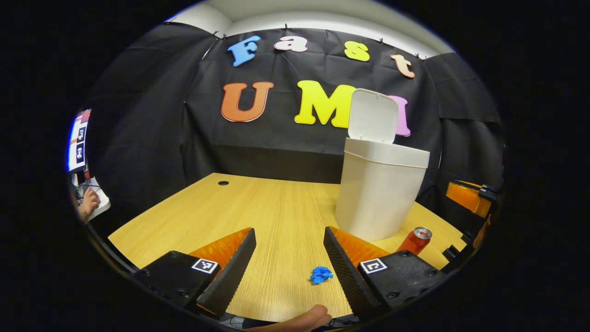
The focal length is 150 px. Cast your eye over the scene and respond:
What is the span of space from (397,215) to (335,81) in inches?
30.80

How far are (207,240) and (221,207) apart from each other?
16.5cm

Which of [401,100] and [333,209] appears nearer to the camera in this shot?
[333,209]

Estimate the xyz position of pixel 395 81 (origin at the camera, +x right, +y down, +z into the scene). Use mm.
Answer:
(686, -673, 629)

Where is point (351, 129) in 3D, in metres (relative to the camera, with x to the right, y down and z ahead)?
(0.172, -0.135, 0.394)

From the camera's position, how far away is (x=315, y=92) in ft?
2.193

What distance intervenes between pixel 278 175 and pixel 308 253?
0.521 metres

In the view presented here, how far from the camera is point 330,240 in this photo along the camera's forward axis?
11.9cm

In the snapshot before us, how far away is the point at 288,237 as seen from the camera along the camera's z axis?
0.319 metres

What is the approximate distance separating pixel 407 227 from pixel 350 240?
415mm

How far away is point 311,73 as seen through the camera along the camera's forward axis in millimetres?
645

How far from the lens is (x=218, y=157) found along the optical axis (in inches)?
27.89

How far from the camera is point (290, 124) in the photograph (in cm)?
69.9

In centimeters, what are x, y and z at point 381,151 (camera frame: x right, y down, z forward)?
(16.1, -3.9, 23.3)

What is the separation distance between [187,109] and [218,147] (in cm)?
34.7

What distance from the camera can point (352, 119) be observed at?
0.385 m

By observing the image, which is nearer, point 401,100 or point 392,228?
point 392,228

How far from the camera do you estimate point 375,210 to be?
26.8 centimetres

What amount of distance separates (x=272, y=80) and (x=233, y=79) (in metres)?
0.225

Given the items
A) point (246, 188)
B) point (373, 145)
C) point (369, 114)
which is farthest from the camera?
point (246, 188)

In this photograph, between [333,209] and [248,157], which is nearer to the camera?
[333,209]

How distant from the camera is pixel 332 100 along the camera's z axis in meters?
0.678

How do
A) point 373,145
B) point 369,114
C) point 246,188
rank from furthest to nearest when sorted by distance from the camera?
point 246,188 → point 369,114 → point 373,145
